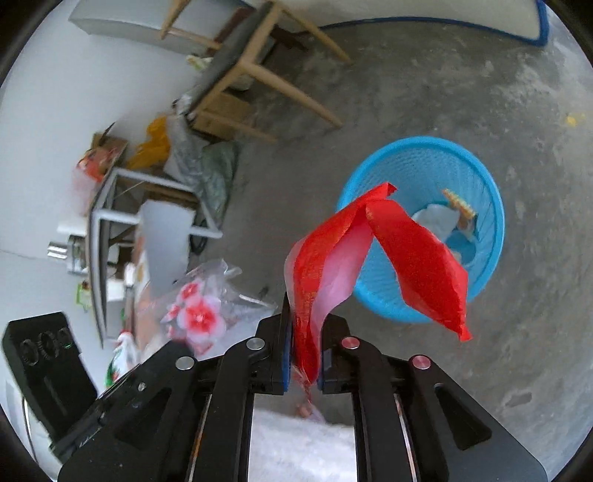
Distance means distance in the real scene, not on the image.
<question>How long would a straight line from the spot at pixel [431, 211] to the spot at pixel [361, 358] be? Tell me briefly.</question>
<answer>Best guess: 16.2 inches.</answer>
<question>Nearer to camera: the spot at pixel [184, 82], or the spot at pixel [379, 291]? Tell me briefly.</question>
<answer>The spot at pixel [379, 291] sits closer.</answer>
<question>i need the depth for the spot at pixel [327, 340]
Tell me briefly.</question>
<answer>3.2 inches from the camera.</answer>
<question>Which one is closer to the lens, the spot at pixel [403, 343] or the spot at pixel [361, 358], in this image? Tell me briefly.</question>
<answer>The spot at pixel [361, 358] is the nearer one.</answer>
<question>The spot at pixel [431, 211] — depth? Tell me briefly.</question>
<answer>About 15.4 inches.</answer>
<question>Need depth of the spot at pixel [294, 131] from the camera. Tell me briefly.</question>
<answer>Approximately 32.3 inches.</answer>
